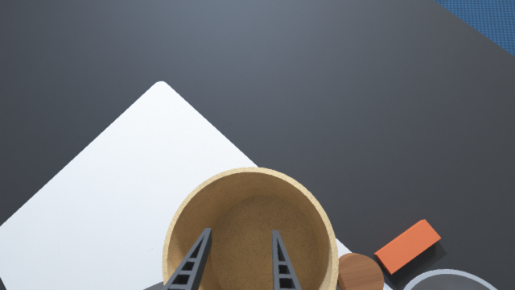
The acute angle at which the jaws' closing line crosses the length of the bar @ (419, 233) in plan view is 35°.
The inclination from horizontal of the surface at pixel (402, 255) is 0°.
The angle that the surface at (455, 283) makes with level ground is 53°.
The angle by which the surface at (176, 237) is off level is 90°.
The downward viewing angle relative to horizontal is 69°.
